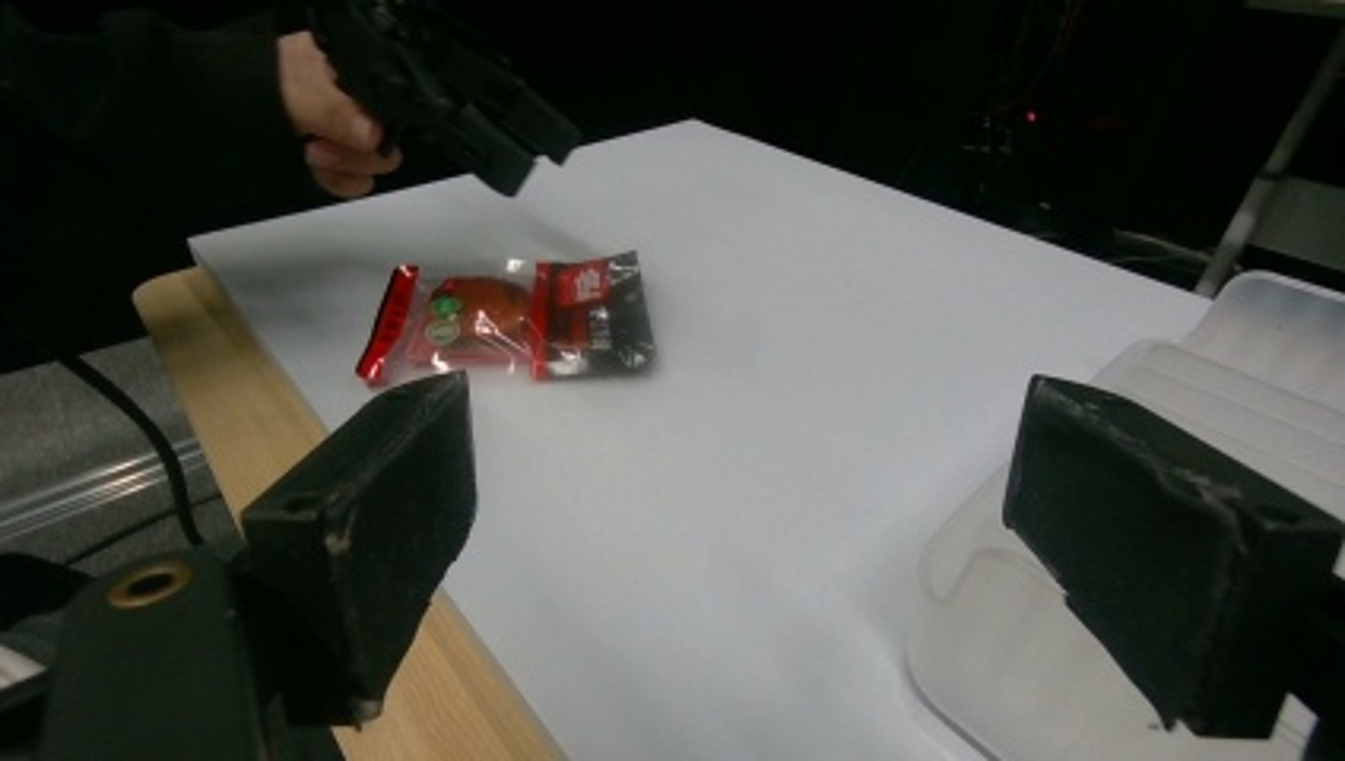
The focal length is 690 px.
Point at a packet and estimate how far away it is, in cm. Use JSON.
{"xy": [547, 318], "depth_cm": 39.7}
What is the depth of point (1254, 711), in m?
0.07
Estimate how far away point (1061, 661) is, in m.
0.17
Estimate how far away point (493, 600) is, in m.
0.26
